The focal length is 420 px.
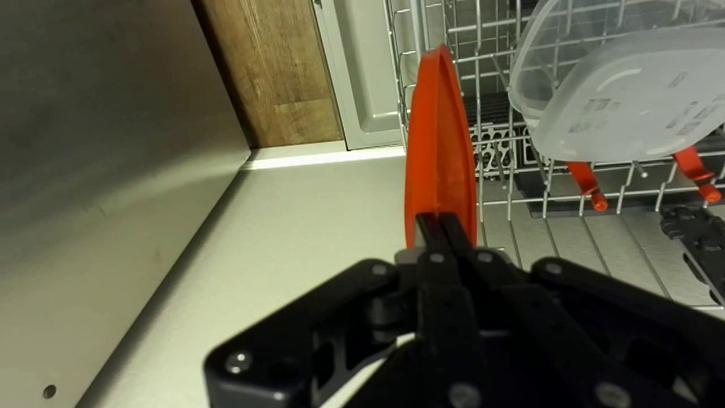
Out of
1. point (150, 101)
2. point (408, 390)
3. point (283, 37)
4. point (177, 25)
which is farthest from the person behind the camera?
point (283, 37)

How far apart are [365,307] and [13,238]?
0.510 m

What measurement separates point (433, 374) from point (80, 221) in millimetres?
604

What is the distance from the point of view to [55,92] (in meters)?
0.519

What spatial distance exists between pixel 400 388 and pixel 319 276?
0.609 m

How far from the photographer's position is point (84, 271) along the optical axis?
54.2 cm

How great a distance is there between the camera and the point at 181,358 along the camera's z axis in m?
0.607

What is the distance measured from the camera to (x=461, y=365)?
0.075 m

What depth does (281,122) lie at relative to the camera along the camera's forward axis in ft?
3.440

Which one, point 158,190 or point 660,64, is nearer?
point 660,64

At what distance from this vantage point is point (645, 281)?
415 mm

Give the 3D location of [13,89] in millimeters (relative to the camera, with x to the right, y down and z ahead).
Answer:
(-393, -129, 465)

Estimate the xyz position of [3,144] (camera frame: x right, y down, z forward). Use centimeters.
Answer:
(-39.1, -6.5, 45.0)

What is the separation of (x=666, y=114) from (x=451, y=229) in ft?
0.812

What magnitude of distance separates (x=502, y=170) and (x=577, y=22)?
0.700ft

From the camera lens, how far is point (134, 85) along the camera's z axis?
663 mm

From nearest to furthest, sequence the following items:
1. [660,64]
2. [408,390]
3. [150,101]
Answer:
[408,390] < [660,64] < [150,101]

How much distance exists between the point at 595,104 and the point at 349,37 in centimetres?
59.5

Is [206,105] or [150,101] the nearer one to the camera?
[150,101]

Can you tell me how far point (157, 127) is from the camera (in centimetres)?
71.0

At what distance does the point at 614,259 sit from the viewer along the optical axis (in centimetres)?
44.3

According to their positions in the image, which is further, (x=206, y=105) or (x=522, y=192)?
(x=206, y=105)

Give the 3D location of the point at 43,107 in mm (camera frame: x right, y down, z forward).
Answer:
(-386, -117, 499)
